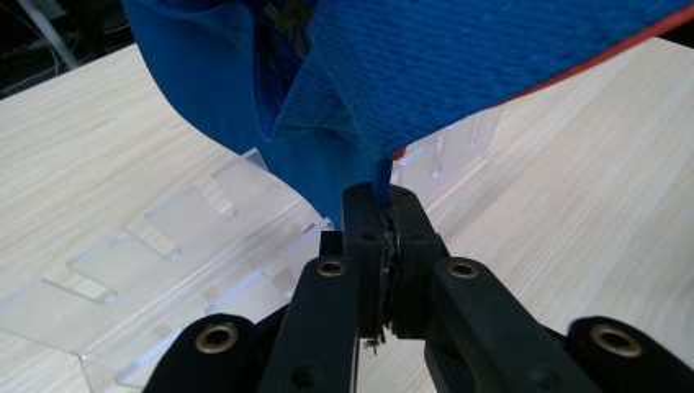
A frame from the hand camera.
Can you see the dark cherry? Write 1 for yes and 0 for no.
0
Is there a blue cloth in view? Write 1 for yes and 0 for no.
1
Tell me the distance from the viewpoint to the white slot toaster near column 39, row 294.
not in view
